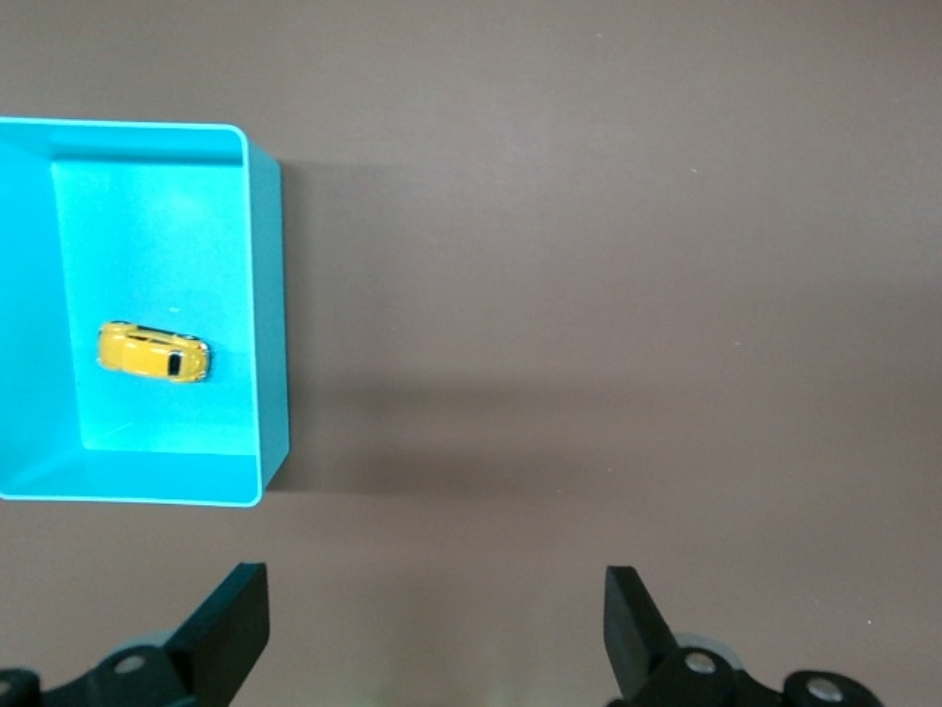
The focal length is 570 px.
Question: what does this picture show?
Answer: A wrist camera view of a yellow toy car in a blue bin, with open black gripper fingers at the bottom of the frame.

Question: Find the depth of the car @ (152, 355). Measure in cm. Digits only.
Answer: 54.8

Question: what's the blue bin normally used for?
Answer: Holding or storing small items.

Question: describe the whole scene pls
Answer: A bright blue open bin sits on a plain brownish-grey surface at the left, with a small yellow toy car inside it. Two black gripper fingers reach in from the bottom edge, spread apart. The rest of the surface is mostly empty apart from some shadows and tiny specks.

